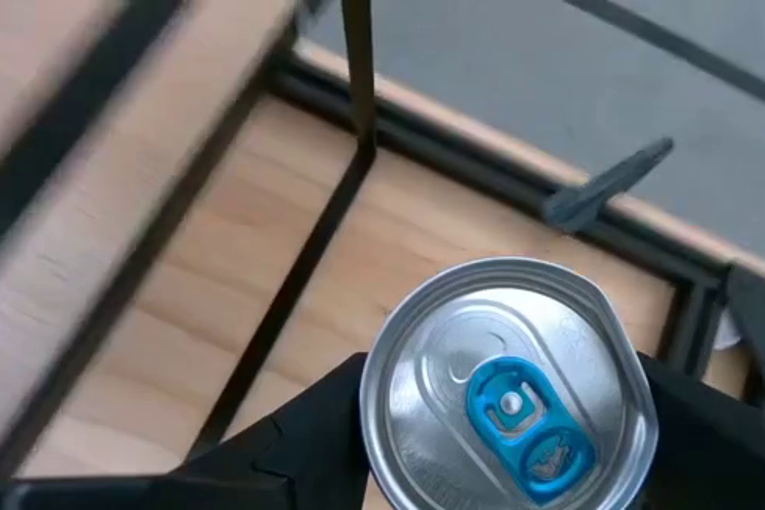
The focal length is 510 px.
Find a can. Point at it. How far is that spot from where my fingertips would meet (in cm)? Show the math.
Where the fingertips would meet: at (507, 372), depth ≈ 10.9 cm
Can: at (509, 413), depth ≈ 8.9 cm
Ahead = object depth − fingertip depth = 8.9 − 10.9 = -2.0 cm
Right of the fingertips ≈ -0.2 cm
Down from the fingertips ≈ 0.4 cm
Straight-line distance = √(ahead² + right² + down²) = √((-2.0)² + (-0.2)² + 0.4²) = 2.0 cm
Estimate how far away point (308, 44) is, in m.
0.285
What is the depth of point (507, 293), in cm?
9.6
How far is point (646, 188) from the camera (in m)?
1.260
